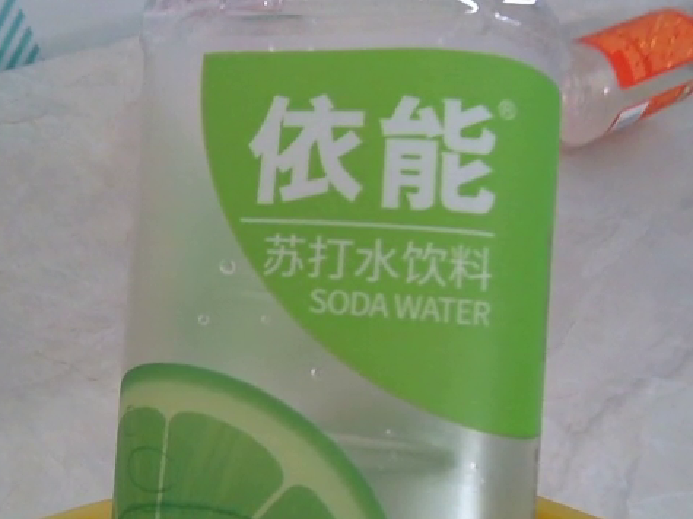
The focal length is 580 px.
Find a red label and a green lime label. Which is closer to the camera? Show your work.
Red label: pixel (657, 43), depth ≈ 31.6 cm
Green lime label: pixel (384, 178), depth ≈ 5.9 cm
Compare the depths: 5.9 < 31.6
Closer: green lime label
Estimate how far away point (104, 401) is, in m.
0.286
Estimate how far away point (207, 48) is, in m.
0.065
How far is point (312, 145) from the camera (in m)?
0.060
